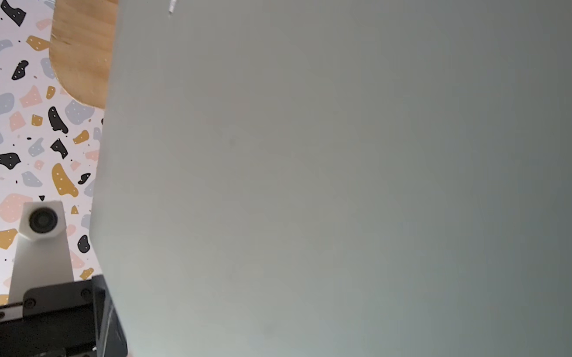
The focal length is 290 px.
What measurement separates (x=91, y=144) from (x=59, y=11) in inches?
19.47

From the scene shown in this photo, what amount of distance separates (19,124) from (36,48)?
15.0 cm

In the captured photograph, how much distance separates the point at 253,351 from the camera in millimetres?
62

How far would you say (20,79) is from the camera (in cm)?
49.6

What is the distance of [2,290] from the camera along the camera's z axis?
50.9 centimetres

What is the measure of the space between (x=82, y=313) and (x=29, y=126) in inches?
20.38

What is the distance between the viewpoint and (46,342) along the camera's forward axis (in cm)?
18.5

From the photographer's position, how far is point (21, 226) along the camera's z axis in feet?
0.67

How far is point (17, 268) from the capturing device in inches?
7.63

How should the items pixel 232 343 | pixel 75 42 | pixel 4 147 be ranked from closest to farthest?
1. pixel 232 343
2. pixel 75 42
3. pixel 4 147

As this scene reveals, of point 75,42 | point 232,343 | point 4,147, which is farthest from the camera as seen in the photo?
point 4,147

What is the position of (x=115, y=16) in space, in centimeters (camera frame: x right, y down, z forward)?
(-13.1, -11.7, 20.4)

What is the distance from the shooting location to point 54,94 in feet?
1.76

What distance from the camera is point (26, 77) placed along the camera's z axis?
50.1 centimetres

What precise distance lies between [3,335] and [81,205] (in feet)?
1.63

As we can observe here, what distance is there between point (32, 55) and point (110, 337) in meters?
0.60

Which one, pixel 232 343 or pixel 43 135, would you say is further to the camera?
pixel 43 135

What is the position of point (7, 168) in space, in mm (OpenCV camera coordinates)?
(-563, -18, 498)

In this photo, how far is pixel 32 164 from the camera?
525mm

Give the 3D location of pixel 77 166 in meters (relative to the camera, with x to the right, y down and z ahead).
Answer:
(-0.465, -0.025, 0.576)

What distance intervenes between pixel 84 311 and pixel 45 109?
523 mm

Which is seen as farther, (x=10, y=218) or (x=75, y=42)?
(x=10, y=218)
